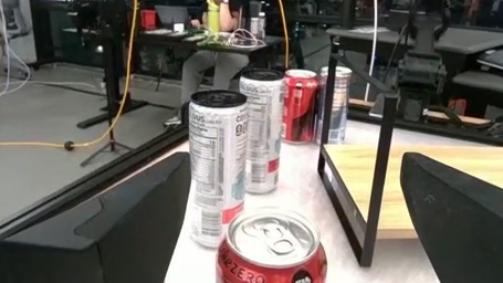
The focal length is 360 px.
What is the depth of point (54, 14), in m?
4.508
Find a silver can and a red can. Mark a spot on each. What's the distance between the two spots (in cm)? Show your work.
Silver can: at (261, 80), depth ≈ 43.9 cm
Red can: at (300, 79), depth ≈ 61.8 cm
Gap in the image plane ≈ 6.8 cm
Depth gap = 61.8 - 43.9 = 17.9 cm
Straight-line distance = √(gap in the image plane² + depth gap²) = √(6.8² + 17.9²) = 19.1 cm
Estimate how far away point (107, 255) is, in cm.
6.1
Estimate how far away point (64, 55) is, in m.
4.634
